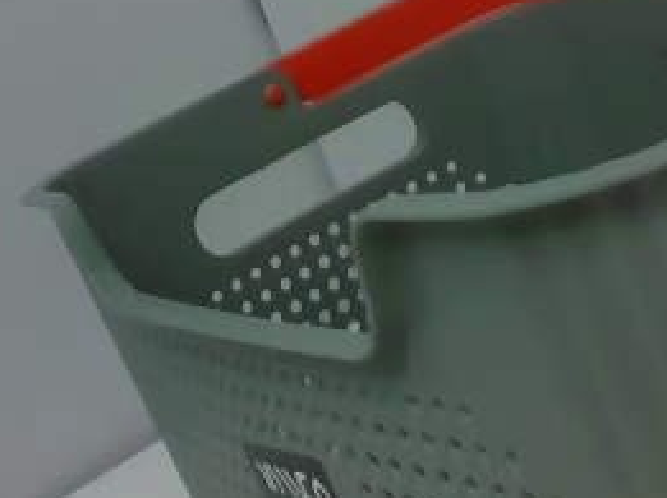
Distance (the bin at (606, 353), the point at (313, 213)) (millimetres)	351
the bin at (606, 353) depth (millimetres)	305
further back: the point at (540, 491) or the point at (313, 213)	point at (313, 213)
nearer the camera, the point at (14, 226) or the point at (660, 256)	point at (660, 256)
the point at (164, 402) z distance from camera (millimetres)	521
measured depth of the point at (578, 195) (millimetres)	288
